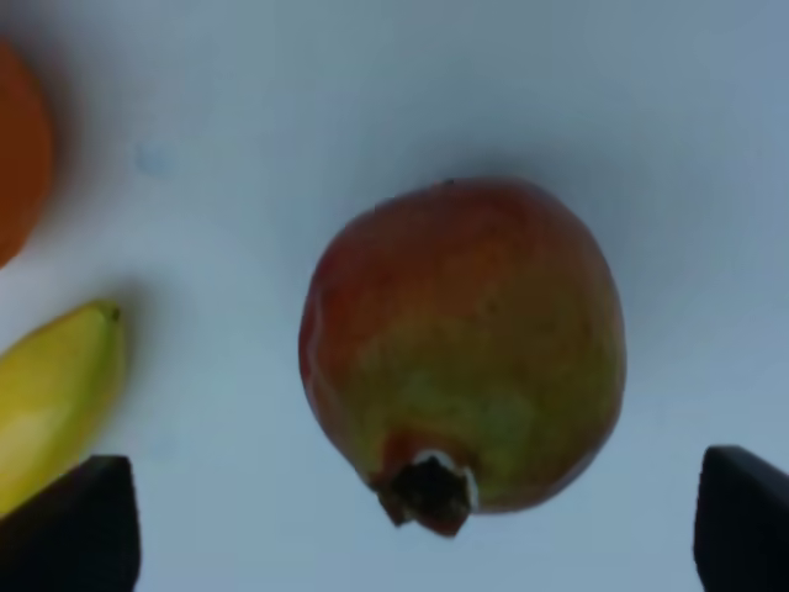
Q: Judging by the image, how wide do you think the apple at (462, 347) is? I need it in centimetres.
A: 7.7 centimetres
